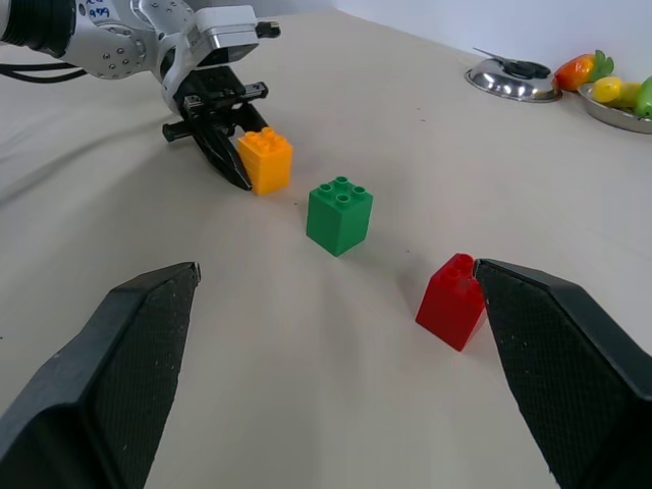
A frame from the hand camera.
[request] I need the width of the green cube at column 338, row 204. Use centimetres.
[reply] 4.3 centimetres
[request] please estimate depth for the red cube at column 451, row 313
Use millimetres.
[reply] 212 millimetres
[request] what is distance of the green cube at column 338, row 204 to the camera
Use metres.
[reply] 0.252 metres
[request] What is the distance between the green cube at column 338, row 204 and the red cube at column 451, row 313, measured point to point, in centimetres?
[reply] 9.4 centimetres
